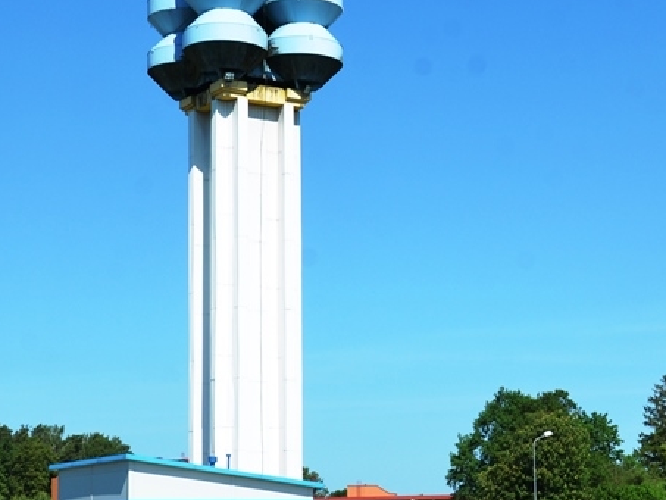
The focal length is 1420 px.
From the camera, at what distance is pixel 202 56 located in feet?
212

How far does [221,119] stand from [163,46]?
15.7 feet

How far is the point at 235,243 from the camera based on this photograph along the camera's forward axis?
63.9 meters

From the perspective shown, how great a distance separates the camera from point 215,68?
64595 mm

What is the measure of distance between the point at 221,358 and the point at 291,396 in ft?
11.6

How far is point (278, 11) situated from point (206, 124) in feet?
20.3

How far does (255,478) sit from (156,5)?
2327 cm

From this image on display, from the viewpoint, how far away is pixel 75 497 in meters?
56.3

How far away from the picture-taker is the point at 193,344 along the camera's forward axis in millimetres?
65665

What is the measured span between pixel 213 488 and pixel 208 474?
614 mm

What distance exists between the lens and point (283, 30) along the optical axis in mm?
65933

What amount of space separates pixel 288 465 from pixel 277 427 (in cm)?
178

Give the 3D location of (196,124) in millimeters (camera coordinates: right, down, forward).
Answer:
(-6258, -5780, 67382)

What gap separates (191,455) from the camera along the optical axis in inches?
2541

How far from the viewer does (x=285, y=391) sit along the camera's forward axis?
209ft

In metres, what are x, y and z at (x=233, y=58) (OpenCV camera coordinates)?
(-4.33, -8.41, 64.06)

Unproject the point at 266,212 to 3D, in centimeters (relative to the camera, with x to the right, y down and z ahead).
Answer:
(-294, -166, 6491)

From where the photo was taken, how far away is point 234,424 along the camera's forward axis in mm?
62702
